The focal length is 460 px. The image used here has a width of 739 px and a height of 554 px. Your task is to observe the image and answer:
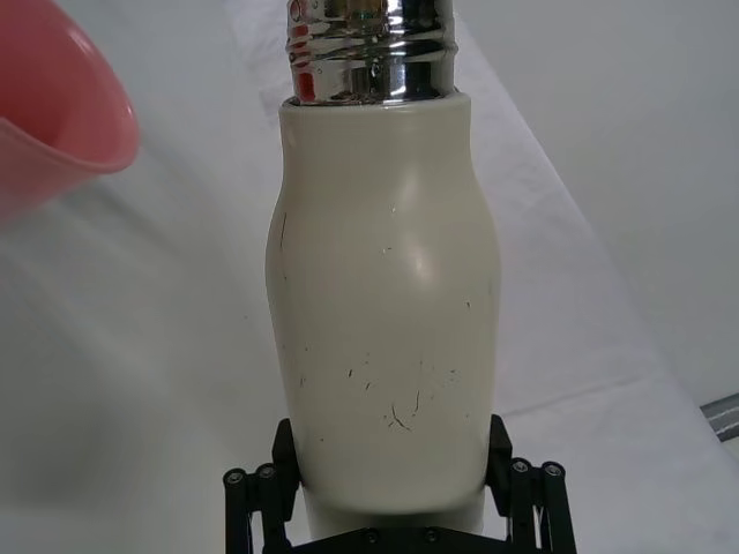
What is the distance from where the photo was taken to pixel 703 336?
0.671 meters

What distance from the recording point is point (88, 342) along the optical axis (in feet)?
0.619

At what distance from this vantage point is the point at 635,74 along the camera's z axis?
0.735 meters

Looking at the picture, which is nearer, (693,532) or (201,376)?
(201,376)

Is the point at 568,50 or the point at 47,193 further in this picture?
the point at 568,50

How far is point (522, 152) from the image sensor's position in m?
0.612

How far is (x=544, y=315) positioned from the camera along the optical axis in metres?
0.537

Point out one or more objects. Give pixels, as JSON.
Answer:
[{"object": "thermos", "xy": [388, 335]}]

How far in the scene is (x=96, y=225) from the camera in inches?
8.93

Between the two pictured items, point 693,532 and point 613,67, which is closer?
point 693,532

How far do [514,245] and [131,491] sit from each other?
49.5 cm

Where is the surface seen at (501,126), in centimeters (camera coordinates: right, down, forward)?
(17.5, -21.7, 62.2)

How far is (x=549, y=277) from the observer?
542 millimetres

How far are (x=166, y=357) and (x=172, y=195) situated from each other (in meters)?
0.127

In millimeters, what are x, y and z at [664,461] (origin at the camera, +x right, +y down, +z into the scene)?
(308, 188, 477)

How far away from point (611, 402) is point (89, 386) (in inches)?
19.79

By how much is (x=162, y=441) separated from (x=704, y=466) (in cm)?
52.3

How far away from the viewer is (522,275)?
1.810ft
